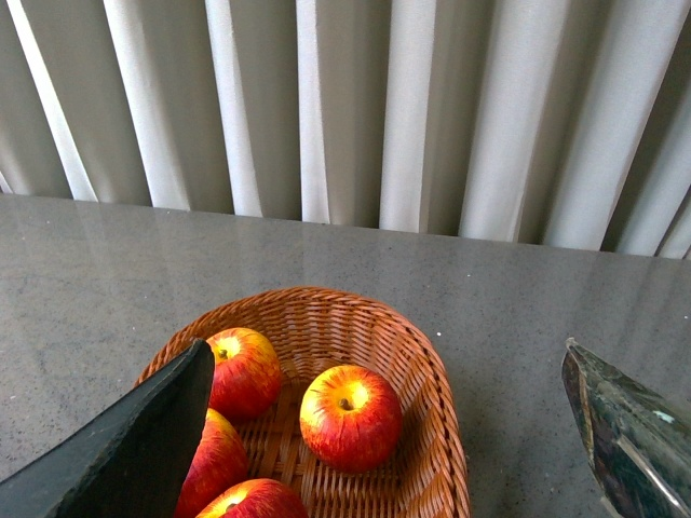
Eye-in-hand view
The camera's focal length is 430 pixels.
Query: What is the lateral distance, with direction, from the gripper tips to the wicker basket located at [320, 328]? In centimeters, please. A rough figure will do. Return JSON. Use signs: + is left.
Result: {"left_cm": 3}
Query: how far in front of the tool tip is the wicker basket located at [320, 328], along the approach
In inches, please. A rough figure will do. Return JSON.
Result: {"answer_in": 10}
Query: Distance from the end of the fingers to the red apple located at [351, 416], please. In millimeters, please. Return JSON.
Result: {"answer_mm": 198}
